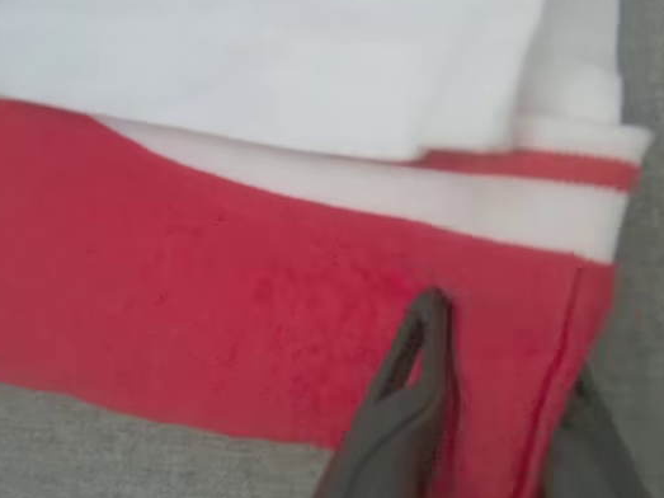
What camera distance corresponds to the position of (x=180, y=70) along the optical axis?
0.101m

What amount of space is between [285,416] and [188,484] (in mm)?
30

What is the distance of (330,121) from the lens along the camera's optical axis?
89 mm

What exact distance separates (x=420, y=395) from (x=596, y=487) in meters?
0.023

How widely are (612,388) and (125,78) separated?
0.290ft

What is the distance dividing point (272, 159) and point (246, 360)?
0.110ft

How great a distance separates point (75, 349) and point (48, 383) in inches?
0.40

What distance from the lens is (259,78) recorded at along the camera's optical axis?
0.095m

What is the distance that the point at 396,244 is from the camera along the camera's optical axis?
0.093 m

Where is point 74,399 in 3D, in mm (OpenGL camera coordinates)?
(-51, -30, -143)

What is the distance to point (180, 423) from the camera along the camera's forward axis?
0.120m

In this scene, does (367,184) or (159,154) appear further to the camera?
(159,154)

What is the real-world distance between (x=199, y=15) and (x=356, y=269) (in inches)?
1.81

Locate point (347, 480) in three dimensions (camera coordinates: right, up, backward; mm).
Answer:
(2, -24, -67)

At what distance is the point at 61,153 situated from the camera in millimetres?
141

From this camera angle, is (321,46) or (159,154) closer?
(321,46)

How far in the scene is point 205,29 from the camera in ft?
0.327

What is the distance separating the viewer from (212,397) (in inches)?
4.52

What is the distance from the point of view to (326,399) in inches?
4.02

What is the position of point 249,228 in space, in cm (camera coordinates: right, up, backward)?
(-1.4, 0.4, -11.4)
